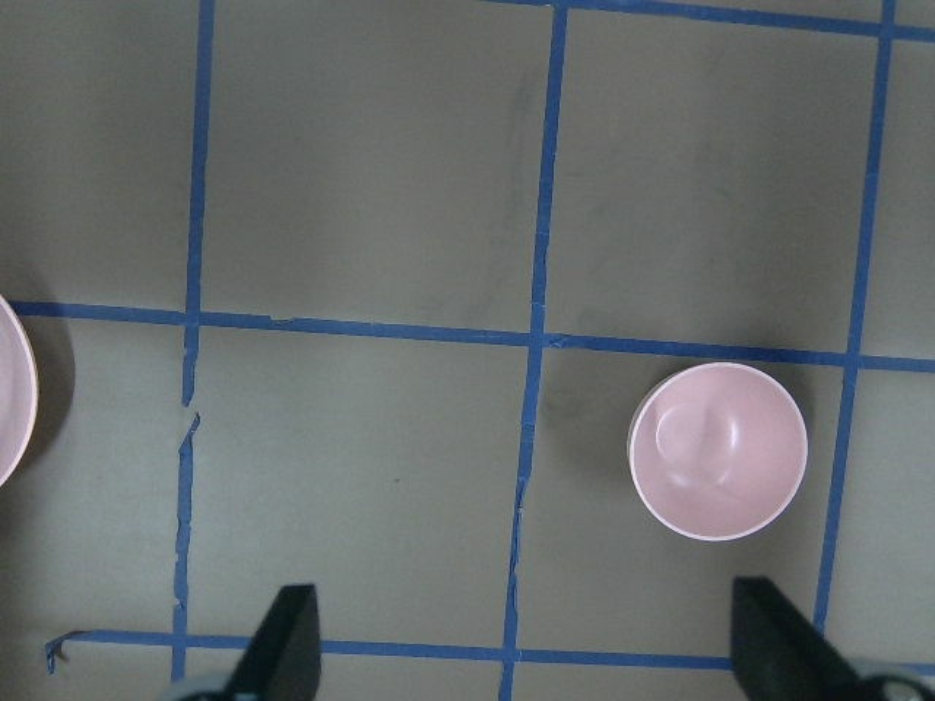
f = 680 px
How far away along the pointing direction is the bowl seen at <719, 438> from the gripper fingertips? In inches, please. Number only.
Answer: 13.2
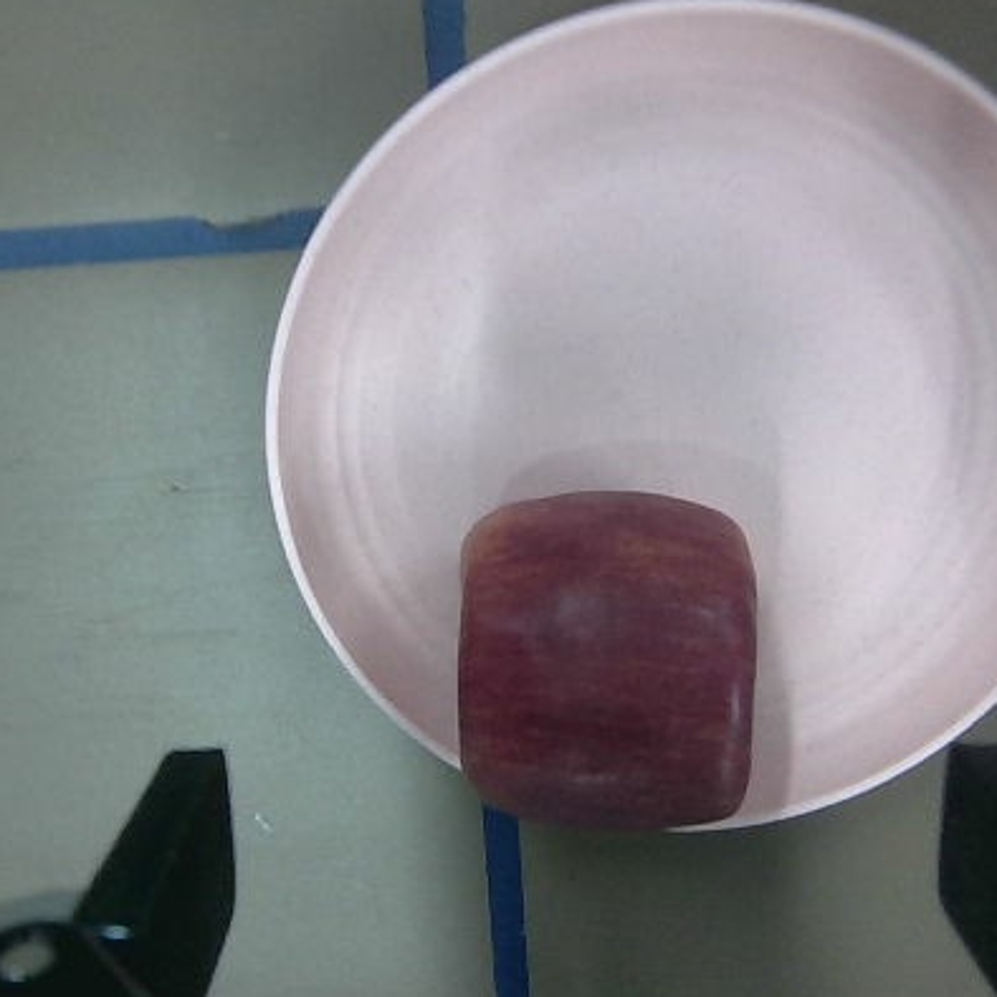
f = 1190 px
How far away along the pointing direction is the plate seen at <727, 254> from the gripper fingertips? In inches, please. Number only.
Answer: 5.6
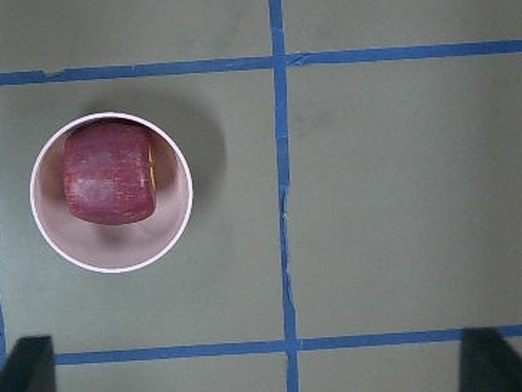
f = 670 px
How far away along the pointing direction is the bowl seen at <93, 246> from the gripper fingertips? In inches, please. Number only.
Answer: 13.6
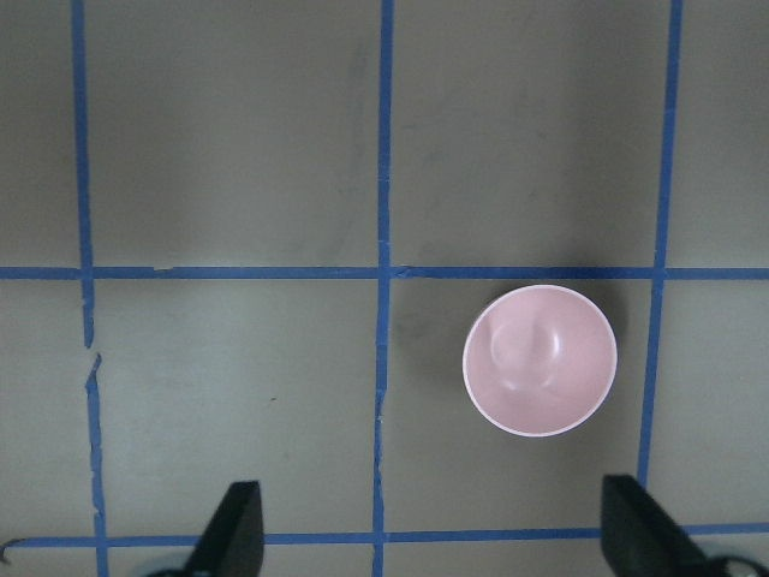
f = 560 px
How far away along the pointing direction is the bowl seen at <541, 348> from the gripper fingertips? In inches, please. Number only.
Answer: 12.5
